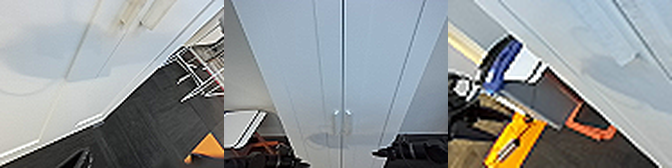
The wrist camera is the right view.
(1) I'm trying to figure out how much farther back the spot at pixel (561,108) is than the spot at pixel (662,51). Any idea, in m?
Solution: 1.50 m
(2) Please compute the straight-line distance between the spot at pixel (651,118) and the spot at pixel (561,108). Report lengths in m.
Solution: 1.26 m
(3) how far between the spot at pixel (518,59) and the spot at pixel (545,156)
Report lengths in m.
Solution: 0.78 m
(4) Estimate how far from the lens the spot at pixel (449,43) is. Report lengths in m.
Solution: 2.14 m
(5) How much more depth does the spot at pixel (651,118) have than the spot at pixel (588,22), in m?
Solution: 0.26 m
